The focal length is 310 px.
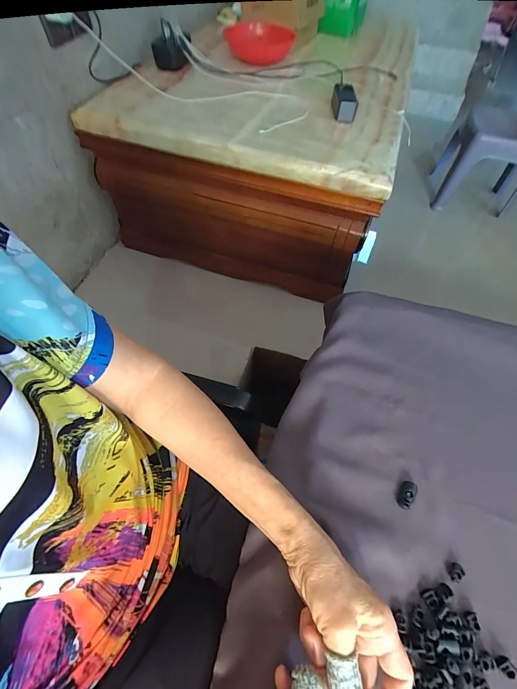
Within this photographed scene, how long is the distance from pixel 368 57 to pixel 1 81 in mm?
1373

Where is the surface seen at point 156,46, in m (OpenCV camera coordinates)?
(-0.360, -1.050, 1.108)

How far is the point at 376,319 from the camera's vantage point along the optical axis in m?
0.462

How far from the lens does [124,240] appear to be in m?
1.328

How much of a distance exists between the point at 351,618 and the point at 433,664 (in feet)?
0.361

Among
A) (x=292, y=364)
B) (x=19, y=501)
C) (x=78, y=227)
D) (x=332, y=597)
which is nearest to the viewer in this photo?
(x=19, y=501)

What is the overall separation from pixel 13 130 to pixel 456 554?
126.2 centimetres

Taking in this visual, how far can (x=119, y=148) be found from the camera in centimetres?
95.9

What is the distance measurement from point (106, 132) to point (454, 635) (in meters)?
1.257

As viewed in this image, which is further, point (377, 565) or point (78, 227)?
point (78, 227)

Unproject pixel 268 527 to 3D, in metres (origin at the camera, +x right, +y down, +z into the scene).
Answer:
(0.009, 0.162, 0.277)

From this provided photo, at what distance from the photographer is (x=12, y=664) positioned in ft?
0.678

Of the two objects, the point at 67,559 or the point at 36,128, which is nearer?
the point at 67,559

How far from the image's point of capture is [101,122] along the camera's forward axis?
90.8 cm

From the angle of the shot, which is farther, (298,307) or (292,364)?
(298,307)

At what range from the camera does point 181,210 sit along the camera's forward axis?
1.060 metres

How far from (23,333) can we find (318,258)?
3.162ft

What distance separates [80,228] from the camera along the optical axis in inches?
45.88

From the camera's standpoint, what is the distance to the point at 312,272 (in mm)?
1121

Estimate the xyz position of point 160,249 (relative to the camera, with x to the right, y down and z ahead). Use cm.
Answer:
(-40.1, -39.1, 128.7)

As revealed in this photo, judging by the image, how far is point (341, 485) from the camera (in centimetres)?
33.8

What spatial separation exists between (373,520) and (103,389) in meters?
0.294

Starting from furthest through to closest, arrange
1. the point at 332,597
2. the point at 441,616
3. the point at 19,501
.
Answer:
the point at 441,616
the point at 332,597
the point at 19,501
